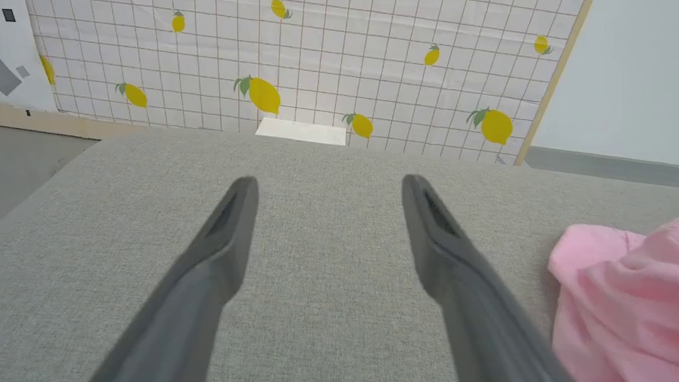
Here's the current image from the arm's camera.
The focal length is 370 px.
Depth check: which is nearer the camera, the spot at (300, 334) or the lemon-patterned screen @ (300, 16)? Comparing how far the spot at (300, 334) and the lemon-patterned screen @ (300, 16) are from the camera, the nearer is the spot at (300, 334).
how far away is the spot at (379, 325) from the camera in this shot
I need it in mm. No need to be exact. From the look of it, the spot at (379, 325) is 246 mm from the camera.
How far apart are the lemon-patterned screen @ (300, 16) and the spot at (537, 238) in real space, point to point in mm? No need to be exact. distance from the lemon-patterned screen @ (300, 16) to the spot at (537, 238) is roughly 652 mm
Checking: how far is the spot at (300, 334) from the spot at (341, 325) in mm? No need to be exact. The distance from the spot at (300, 334) to the spot at (341, 325) is 27 mm.
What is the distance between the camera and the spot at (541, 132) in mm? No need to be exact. The spot at (541, 132) is at a depth of 1114 mm.
